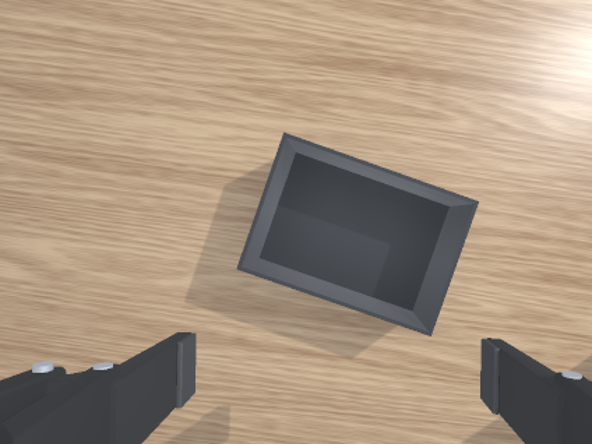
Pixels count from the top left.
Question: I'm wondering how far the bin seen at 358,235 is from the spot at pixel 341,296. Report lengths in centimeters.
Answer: ~5.9 centimetres.

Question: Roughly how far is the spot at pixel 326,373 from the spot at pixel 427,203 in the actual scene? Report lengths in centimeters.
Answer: ~15.0 centimetres.

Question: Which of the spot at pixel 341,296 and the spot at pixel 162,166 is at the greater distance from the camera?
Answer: The spot at pixel 162,166.

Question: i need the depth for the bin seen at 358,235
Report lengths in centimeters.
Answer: ~32.1 centimetres.

